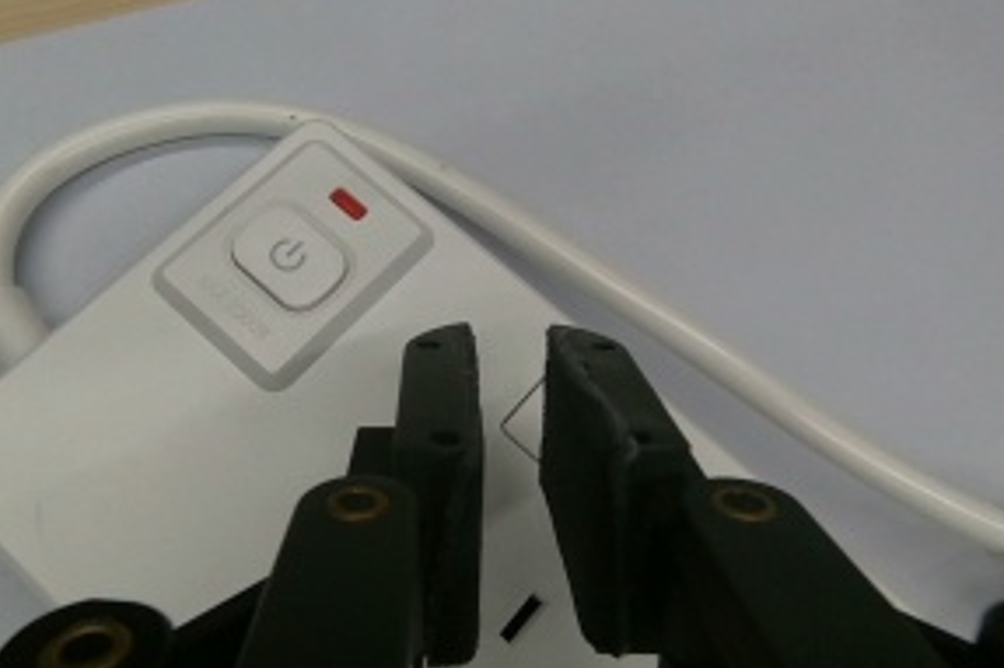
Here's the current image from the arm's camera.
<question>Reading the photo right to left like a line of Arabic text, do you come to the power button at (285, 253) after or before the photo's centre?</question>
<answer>after</answer>
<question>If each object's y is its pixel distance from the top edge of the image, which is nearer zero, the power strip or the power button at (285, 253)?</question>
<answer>the power button</answer>
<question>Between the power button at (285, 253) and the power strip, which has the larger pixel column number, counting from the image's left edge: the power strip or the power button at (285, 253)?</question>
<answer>the power button</answer>
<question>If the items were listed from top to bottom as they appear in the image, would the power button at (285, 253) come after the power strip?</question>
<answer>no</answer>
